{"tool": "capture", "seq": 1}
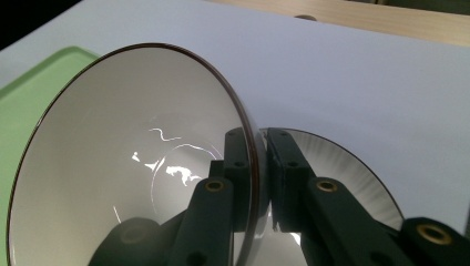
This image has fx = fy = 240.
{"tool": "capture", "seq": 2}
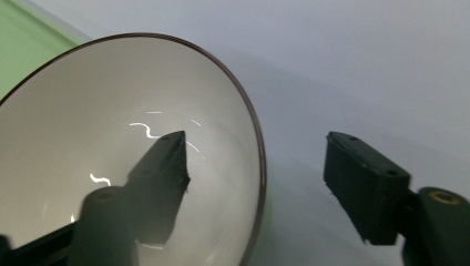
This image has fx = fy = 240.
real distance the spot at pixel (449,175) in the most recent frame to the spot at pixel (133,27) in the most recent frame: 9.0 inches
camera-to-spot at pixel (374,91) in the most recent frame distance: 5.5 inches
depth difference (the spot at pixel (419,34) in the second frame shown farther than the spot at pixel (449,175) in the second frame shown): 1.2 inches
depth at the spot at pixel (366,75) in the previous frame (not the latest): 10.8 inches
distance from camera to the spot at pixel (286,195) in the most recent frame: 5.0 inches
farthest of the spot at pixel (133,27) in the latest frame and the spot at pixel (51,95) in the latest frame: the spot at pixel (133,27) in the latest frame
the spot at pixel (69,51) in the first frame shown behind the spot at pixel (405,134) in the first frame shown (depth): 7.8 inches
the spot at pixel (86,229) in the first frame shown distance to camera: 5.4 inches
